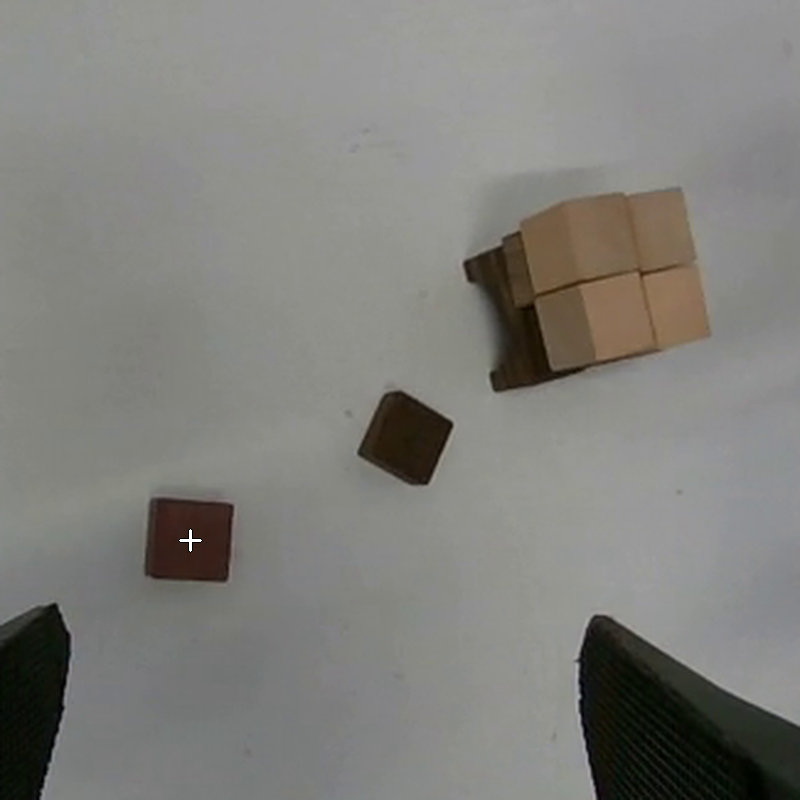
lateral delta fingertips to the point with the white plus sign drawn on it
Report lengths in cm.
left: 5.7 cm
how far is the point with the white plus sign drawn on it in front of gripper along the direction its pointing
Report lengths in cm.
approximately 13.7 cm
